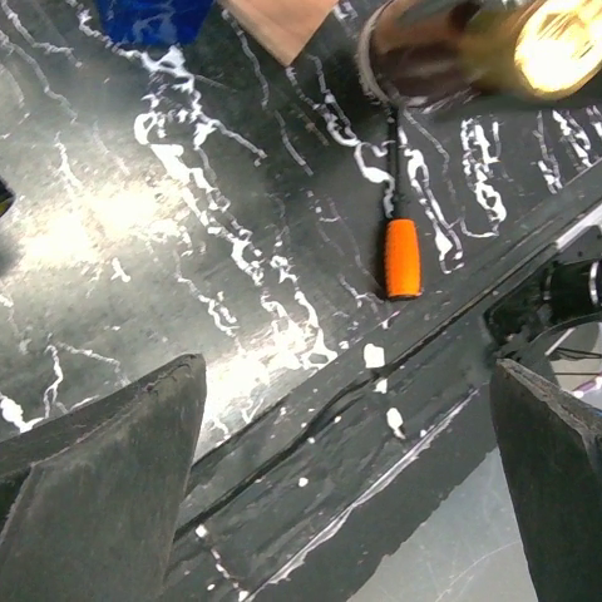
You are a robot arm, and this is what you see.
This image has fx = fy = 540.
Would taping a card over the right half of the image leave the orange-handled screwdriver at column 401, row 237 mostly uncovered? No.
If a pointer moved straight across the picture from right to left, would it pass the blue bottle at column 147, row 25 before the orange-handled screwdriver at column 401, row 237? No.
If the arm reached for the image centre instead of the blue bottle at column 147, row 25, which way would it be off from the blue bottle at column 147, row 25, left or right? Right.
